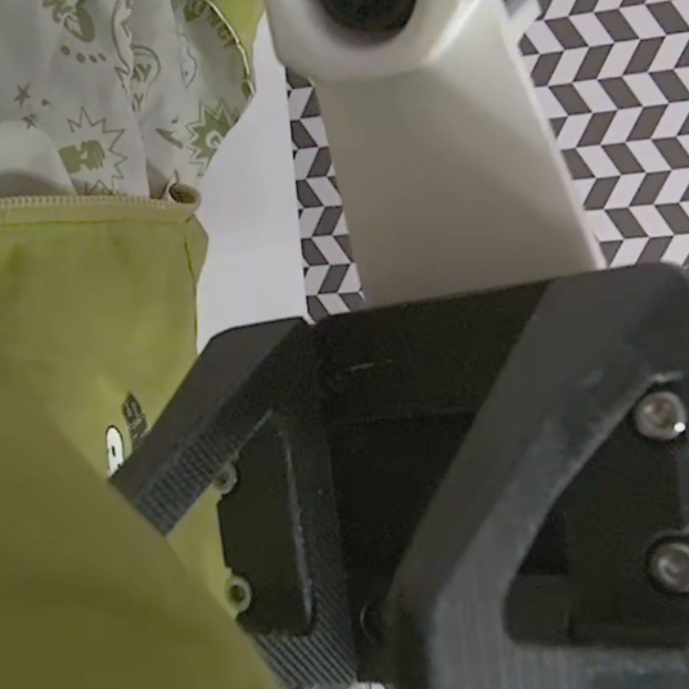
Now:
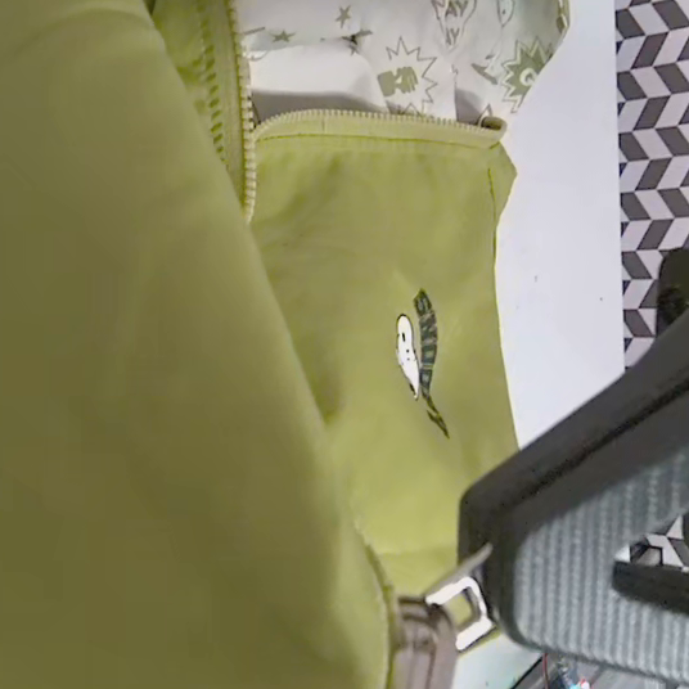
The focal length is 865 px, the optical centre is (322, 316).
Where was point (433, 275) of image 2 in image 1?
[140, 375]
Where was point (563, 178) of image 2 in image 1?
[256, 230]
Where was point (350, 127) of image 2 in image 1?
[36, 214]
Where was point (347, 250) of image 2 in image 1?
[49, 363]
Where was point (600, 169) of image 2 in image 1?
[288, 216]
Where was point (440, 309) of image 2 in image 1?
[148, 411]
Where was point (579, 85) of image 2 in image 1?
[263, 136]
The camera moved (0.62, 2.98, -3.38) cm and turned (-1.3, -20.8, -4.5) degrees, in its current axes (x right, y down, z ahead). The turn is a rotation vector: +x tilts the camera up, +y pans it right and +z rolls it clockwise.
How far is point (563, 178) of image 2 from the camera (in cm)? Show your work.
Same point in image 1: (256, 230)
Lens distortion: small, but non-square pixels can throw off triangulation
Depth by eye ≈ 64.8 cm
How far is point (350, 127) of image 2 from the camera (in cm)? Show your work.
Same point in image 1: (36, 214)
Lens distortion: small, but non-square pixels can throw off triangulation
Depth by eye ≈ 34.0 cm
